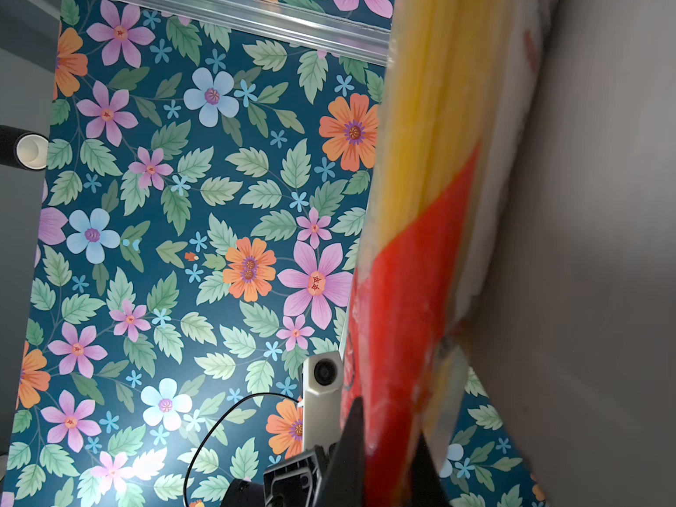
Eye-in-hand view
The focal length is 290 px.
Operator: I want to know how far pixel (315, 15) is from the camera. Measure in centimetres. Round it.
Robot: 44 cm.
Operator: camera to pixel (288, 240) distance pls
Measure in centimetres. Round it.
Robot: 52 cm.
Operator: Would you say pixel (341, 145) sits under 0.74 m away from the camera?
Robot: Yes.
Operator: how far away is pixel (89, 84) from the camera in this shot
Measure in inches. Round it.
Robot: 21 in.
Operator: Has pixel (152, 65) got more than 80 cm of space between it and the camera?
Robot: No.
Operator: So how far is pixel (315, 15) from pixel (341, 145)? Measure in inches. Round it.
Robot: 7 in.
